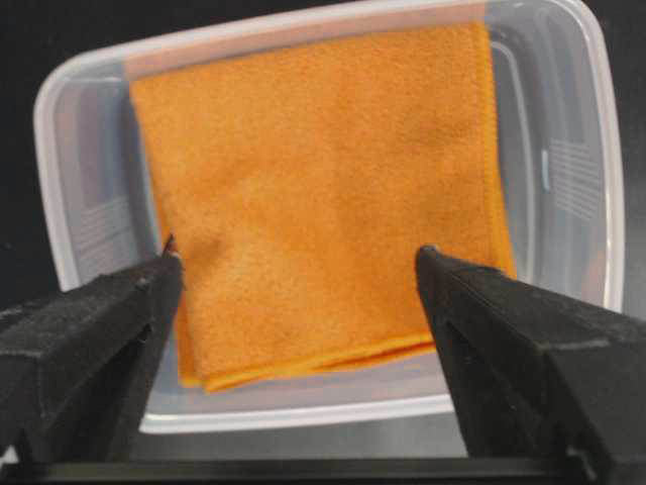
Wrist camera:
Let me check the distance from the container @ (565,163) to the orange towel @ (323,202).
A: 30.2 cm
B: 17.2 cm
C: 9.8 cm
C
Please give distance of pixel (443,243) from pixel (594,128).
A: 3.5 cm
B: 7.6 cm
B
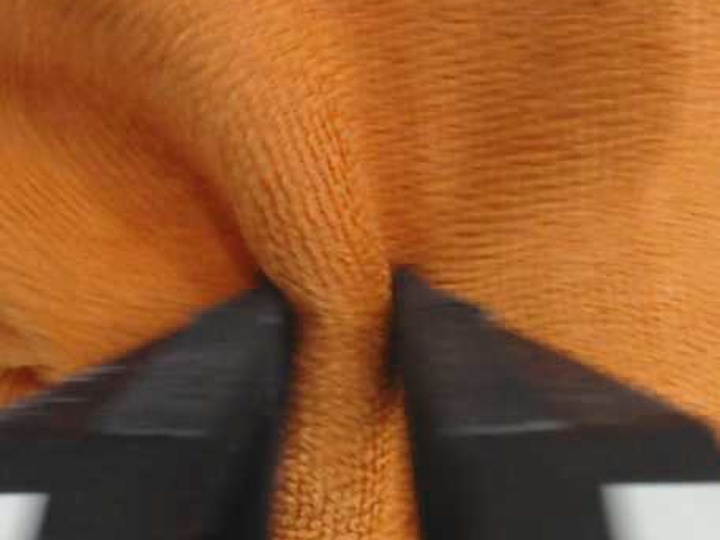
Let me check the distance from pixel (618,193) to the orange towel @ (506,122).
2.0 cm
Please give distance of pixel (585,346) from pixel (40,174).
A: 4.8 cm
B: 8.6 cm
B
